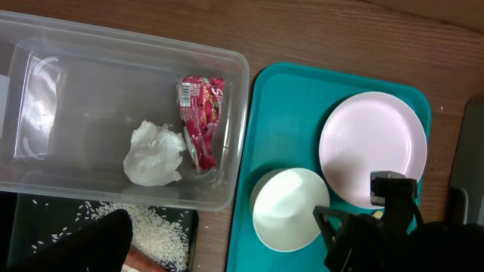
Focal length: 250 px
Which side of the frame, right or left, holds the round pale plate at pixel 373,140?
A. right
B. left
A

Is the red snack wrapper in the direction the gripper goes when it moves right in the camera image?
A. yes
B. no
B

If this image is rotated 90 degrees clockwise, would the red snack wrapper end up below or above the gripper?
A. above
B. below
A

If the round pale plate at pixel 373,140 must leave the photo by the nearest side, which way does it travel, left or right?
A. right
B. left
A

